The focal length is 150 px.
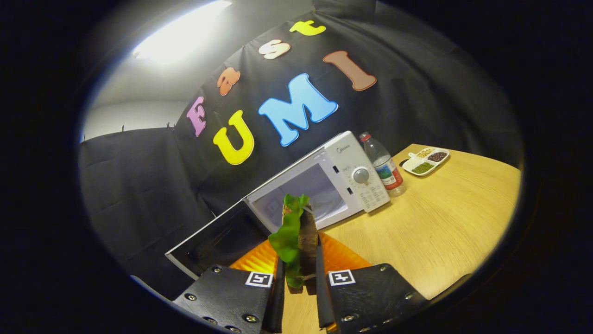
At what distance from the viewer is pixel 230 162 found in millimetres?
883

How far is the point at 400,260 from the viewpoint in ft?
0.578

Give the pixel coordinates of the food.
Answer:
(296, 236)

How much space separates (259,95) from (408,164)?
817mm

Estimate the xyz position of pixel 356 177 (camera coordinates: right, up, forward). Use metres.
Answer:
(0.134, -0.012, 0.350)

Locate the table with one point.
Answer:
(440, 222)

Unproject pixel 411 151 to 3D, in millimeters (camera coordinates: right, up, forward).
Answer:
(486, 109, 534)

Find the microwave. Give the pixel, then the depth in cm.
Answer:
[324, 178], 44.1 cm

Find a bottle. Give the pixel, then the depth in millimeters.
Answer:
(383,163), 354 millimeters

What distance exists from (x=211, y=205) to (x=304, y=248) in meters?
1.172

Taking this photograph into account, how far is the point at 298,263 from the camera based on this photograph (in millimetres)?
92

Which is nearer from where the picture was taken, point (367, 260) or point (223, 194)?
point (367, 260)

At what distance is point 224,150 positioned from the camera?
876mm

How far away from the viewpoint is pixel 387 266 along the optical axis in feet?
0.201

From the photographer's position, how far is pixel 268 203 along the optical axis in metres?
0.506

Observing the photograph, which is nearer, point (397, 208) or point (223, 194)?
point (397, 208)

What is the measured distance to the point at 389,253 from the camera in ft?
0.691

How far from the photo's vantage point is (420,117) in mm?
521

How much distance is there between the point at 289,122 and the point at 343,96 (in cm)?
30.6

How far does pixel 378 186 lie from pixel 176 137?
5.143ft

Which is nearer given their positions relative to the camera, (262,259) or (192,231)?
(262,259)

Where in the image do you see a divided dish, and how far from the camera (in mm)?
(426, 161), 374 mm
